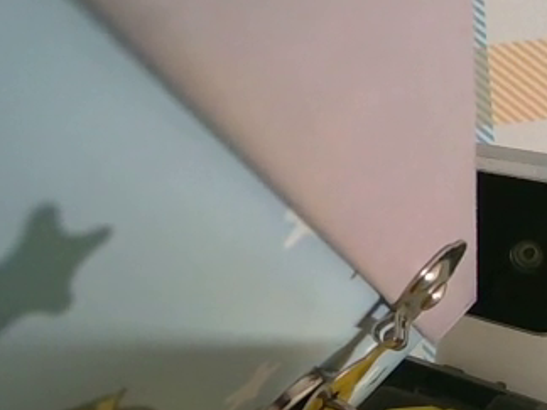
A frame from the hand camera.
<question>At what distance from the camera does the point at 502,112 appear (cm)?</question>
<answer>It's 68.9 cm away.</answer>
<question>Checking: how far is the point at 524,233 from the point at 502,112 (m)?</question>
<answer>Roughly 0.570 m.</answer>
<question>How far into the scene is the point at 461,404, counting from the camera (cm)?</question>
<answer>Roughly 16.6 cm from the viewpoint.</answer>
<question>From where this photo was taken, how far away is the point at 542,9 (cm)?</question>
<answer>I'd say 69.3 cm.</answer>
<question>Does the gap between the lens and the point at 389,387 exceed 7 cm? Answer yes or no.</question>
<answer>yes</answer>
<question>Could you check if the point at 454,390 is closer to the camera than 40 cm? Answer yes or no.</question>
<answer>yes</answer>
